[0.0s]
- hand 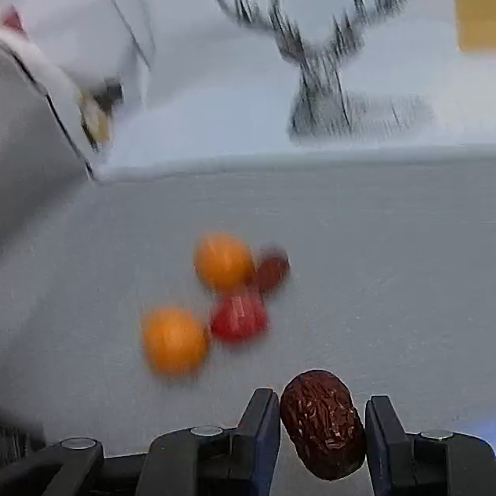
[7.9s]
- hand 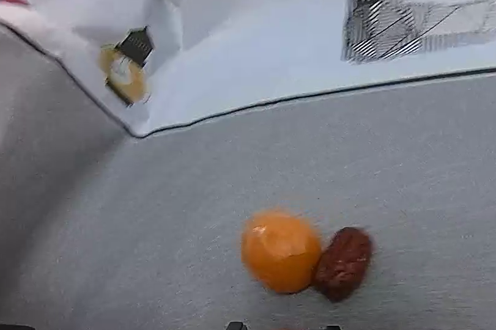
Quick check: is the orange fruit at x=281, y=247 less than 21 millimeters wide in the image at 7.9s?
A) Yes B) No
B
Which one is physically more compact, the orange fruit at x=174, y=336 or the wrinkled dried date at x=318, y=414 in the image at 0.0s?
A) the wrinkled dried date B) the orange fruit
A
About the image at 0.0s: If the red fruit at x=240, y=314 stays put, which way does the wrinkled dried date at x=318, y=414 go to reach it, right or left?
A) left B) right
A
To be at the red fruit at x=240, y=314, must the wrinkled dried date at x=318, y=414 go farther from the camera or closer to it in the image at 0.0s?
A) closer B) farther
B
